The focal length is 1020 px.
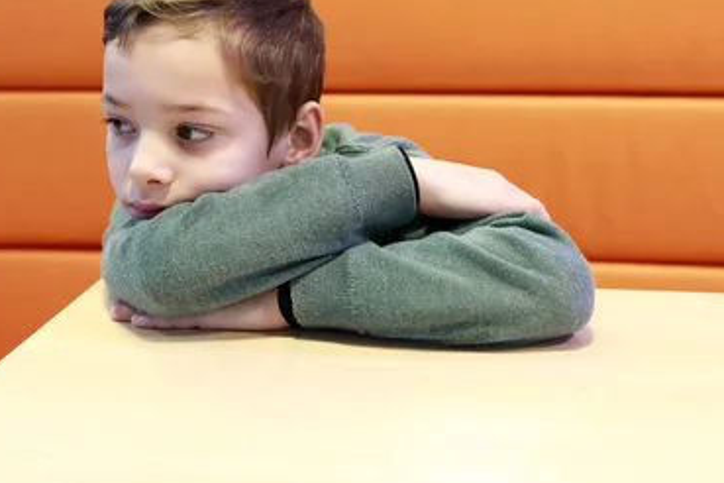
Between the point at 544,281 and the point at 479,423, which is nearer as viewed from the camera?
the point at 479,423

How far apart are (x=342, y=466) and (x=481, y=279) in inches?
9.6

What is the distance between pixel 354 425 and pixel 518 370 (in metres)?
0.16

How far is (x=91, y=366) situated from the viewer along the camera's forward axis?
0.71m

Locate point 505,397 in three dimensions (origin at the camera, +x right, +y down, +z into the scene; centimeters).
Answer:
(9, 10, 66)

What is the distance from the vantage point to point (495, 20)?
1.22m

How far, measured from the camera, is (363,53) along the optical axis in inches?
49.1

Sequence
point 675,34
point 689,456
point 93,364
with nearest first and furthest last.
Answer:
point 689,456 → point 93,364 → point 675,34

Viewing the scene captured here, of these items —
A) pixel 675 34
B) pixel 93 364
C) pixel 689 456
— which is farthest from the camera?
pixel 675 34

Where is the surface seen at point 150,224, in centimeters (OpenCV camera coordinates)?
(-16, -1, 78)

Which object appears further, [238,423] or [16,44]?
[16,44]

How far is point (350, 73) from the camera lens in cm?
125

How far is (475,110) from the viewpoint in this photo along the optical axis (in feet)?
4.08

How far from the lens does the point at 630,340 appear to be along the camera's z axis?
0.78 m

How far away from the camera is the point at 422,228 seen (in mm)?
835

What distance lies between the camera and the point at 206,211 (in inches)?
30.1

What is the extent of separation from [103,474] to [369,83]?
802 millimetres

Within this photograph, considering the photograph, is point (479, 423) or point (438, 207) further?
point (438, 207)

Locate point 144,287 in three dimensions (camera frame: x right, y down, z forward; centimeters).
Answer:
(-16, 3, 76)

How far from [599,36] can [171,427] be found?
31.7 inches

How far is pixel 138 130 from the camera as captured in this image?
0.80 meters

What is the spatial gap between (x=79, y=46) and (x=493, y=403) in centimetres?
84

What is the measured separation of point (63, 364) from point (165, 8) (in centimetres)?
27
